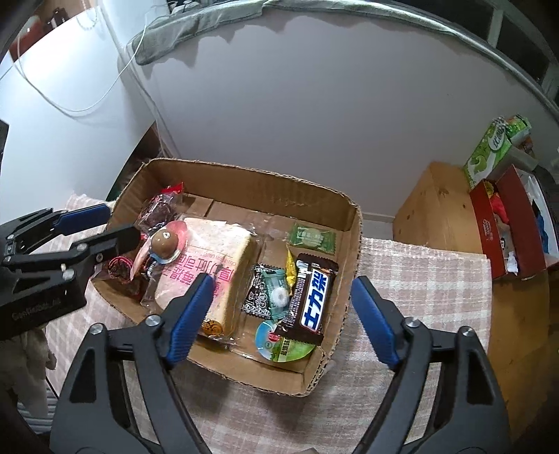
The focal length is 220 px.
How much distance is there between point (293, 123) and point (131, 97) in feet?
1.75

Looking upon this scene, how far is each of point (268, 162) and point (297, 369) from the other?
69.4 cm

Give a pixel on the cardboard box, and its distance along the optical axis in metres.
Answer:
(252,190), 0.223 metres

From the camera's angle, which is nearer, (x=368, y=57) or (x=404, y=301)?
(x=404, y=301)

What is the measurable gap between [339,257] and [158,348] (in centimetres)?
18.2

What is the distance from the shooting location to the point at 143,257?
18.4 centimetres

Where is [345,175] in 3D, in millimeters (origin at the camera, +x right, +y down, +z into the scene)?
(235, -165, 743)

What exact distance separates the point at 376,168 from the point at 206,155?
0.63 m

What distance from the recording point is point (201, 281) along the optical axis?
0.10 m

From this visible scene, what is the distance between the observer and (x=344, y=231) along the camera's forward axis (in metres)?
0.22

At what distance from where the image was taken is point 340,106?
50.1cm

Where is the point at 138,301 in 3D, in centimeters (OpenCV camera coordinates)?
(-16.4, 9.4, 19.6)

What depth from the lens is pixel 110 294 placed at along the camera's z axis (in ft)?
0.55

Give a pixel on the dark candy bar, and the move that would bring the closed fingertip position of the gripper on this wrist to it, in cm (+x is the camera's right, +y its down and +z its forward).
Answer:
(309, 297), offset (2.4, 2.9, 4.5)

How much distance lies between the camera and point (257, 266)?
0.21 m

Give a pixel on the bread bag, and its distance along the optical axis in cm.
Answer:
(206, 265), 18.7 cm

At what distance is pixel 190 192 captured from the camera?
0.860 ft

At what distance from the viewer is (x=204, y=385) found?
0.17 metres

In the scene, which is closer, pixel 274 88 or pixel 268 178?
pixel 268 178

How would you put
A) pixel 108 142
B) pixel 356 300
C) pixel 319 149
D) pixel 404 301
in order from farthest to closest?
pixel 319 149, pixel 108 142, pixel 404 301, pixel 356 300
